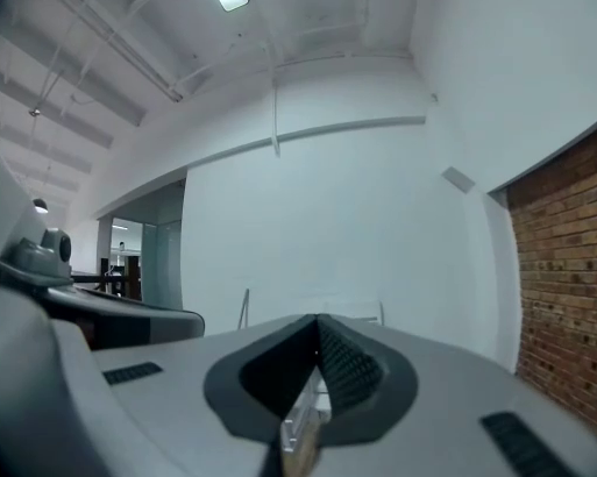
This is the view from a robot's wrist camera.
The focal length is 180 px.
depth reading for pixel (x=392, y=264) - 1.01 meters
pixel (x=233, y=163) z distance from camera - 1.41 meters
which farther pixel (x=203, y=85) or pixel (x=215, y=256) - Pixel (x=203, y=85)
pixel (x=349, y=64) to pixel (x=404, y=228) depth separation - 0.17 meters
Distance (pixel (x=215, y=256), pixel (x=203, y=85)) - 2.11 meters
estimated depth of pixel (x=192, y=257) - 1.42 meters
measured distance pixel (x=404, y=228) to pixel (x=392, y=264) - 0.25 meters
